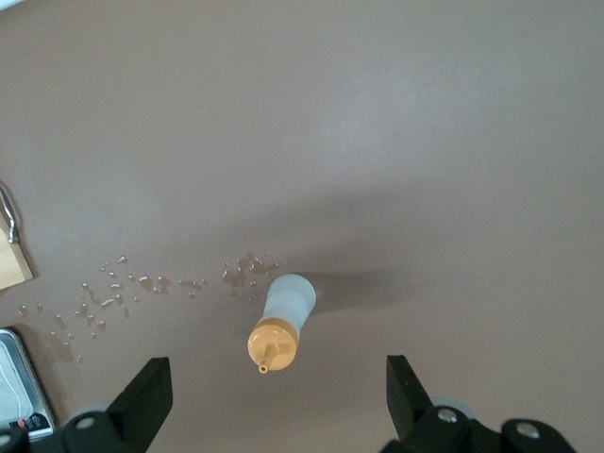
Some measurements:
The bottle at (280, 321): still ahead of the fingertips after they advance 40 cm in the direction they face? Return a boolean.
false
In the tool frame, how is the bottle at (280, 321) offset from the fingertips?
left by 1.3 cm, then down by 7.0 cm, then forward by 23.2 cm
